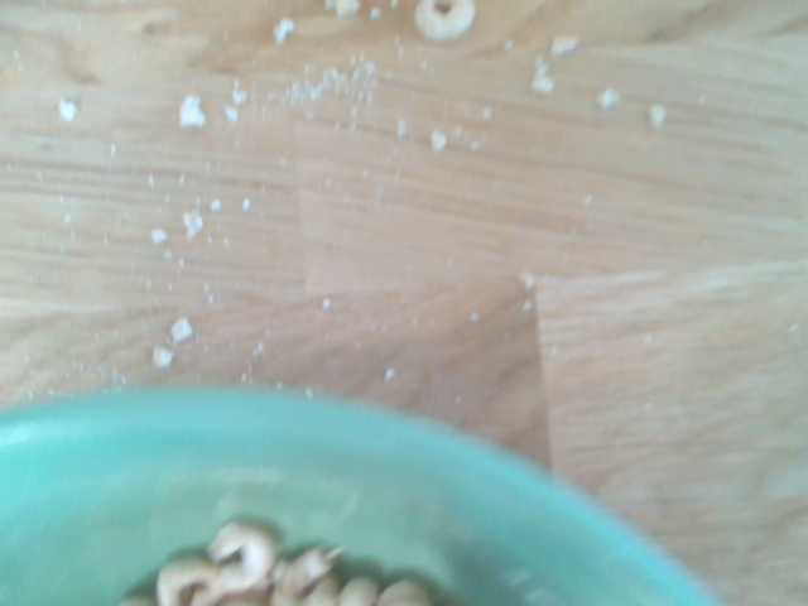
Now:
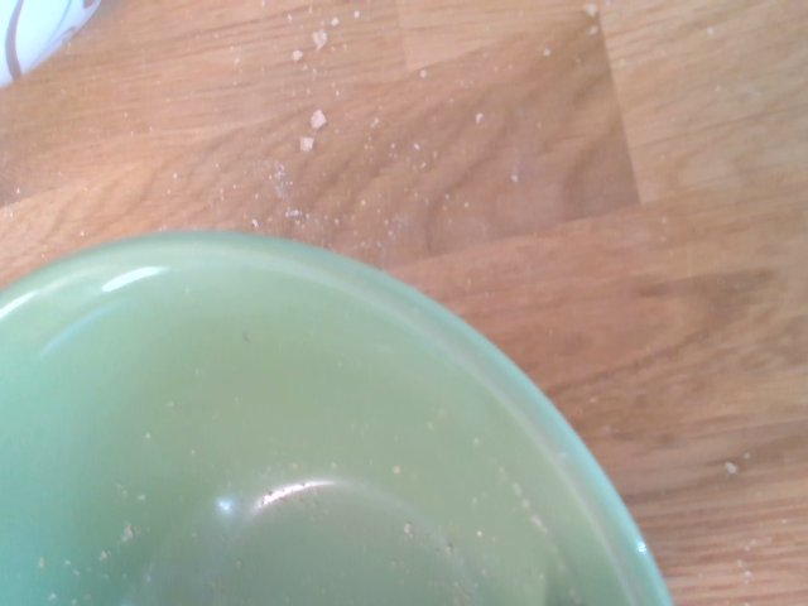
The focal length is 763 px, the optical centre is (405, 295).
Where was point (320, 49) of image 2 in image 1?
[191, 236]
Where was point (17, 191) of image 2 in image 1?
out of view
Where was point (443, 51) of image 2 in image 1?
[354, 280]
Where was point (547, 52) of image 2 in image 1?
[474, 316]
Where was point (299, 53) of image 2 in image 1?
[162, 234]
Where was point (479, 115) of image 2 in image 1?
[389, 371]
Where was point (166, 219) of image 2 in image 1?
out of view
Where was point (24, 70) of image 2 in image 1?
out of view
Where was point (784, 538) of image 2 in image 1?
out of view
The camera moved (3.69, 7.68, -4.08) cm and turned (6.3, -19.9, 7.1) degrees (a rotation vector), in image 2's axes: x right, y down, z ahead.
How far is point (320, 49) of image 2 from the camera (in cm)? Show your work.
In image 1: (191, 236)
Lens distortion: small
Without the rotation = (191, 236) rotated by (-6.3, 19.9, -7.1) degrees = (461, 331)
Parallax in y = 331 - 49 = 282 px
Pixels from centre = 331 - 295 = 36 px
Depth = (focal length * move down - pixels from centre * move ahead) / parallax = (763 * 7.68 - 36 * (-4.08)) / 282 = (5859.84 - (-146.88)) / 282 = 6006.72 / 282 = 21.3 cm
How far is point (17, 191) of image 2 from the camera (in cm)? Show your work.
In image 1: out of view, so can't triangulate
Depth by eye ~ 24.5 cm
